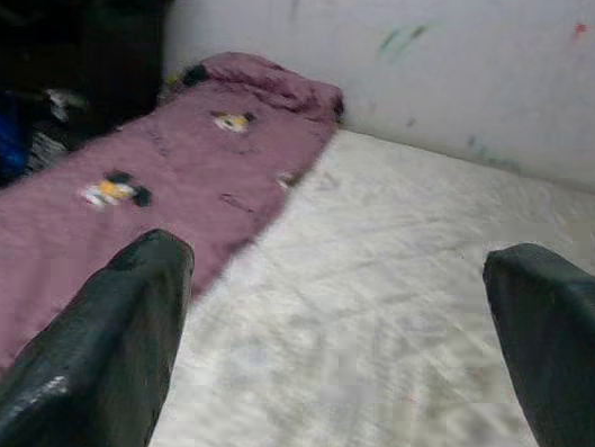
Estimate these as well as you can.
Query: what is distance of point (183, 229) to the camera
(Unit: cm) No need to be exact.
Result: 77
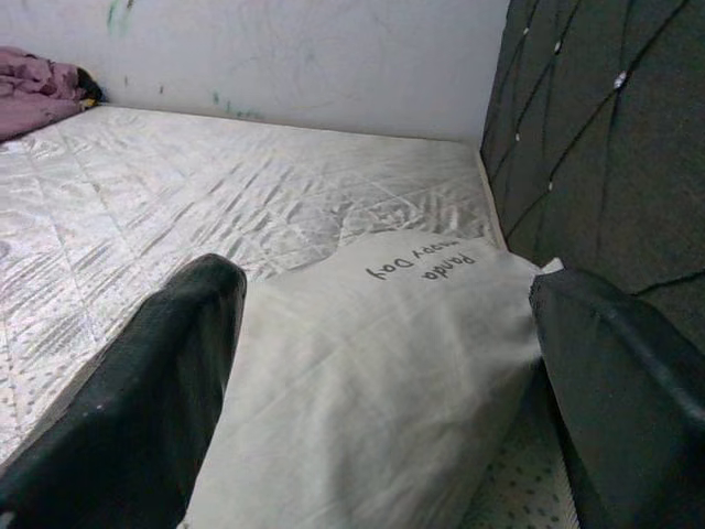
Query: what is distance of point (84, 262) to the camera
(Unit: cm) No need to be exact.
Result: 77
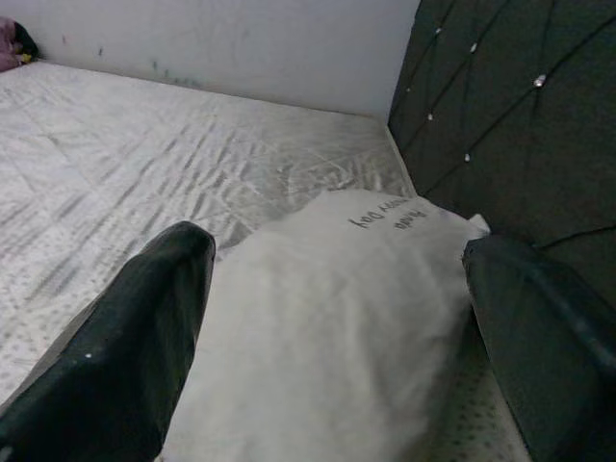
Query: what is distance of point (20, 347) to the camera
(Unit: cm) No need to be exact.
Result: 50
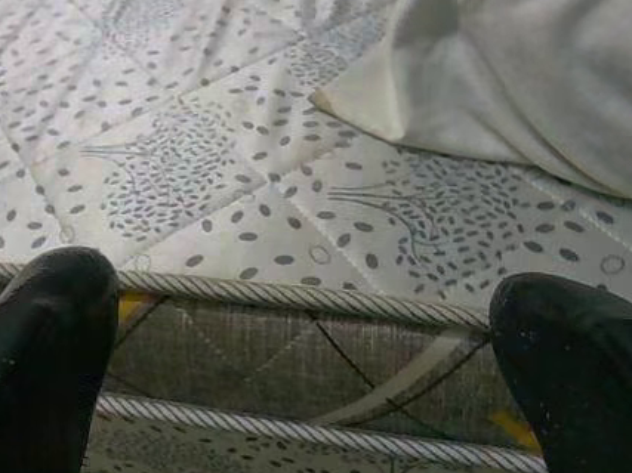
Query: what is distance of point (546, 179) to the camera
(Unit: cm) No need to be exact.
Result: 31
